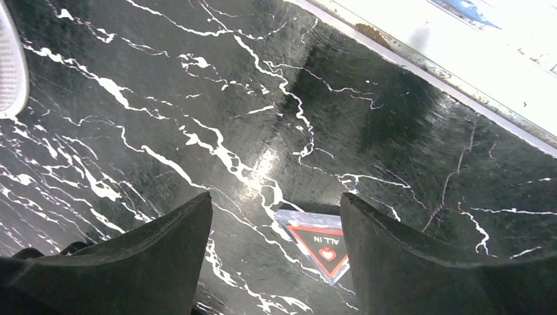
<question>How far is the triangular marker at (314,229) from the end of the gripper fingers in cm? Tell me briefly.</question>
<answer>The gap from the gripper tips to the triangular marker at (314,229) is around 5.9 cm.</answer>
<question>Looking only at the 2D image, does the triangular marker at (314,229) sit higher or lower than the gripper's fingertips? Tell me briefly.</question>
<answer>The triangular marker at (314,229) is lower in the 2D image.</answer>
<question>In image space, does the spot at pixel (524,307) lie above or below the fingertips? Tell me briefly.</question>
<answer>In the photo, the spot at pixel (524,307) is below the fingertips.</answer>
